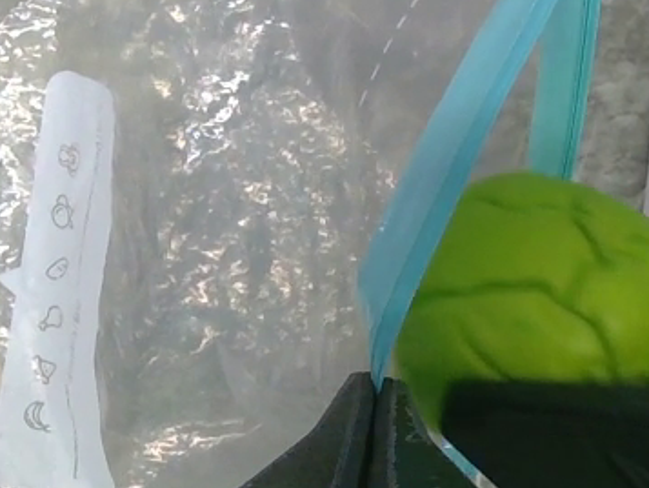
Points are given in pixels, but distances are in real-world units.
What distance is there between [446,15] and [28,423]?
236 millimetres

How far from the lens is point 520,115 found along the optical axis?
32.7cm

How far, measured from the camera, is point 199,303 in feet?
0.991

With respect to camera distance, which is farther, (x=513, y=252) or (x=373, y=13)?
(x=373, y=13)

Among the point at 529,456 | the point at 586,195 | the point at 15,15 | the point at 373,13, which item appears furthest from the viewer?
the point at 373,13

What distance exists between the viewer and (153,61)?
0.952 feet

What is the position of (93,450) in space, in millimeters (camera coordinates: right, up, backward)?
(-94, -85, -298)

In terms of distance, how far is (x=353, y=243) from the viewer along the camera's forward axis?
1.001 ft

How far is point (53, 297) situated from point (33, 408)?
45 mm

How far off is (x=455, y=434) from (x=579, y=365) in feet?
0.096

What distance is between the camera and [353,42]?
30.3 cm

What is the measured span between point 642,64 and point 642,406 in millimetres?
270

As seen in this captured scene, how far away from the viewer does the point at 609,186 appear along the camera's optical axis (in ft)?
1.129

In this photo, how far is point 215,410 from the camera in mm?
310

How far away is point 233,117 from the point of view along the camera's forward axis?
29.7 centimetres

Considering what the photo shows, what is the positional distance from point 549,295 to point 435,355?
0.092ft

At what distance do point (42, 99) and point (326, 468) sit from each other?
0.232m

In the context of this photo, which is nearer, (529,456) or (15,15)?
(529,456)

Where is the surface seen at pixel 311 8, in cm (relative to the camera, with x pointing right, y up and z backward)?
(-0.4, 9.5, -29.9)

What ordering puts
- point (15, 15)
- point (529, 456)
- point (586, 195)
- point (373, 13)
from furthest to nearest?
point (373, 13) > point (15, 15) > point (586, 195) > point (529, 456)

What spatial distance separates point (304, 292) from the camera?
0.306m

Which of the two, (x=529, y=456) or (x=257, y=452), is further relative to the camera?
(x=257, y=452)

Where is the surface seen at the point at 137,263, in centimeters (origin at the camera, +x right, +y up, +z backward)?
(-7.4, -0.8, -29.7)
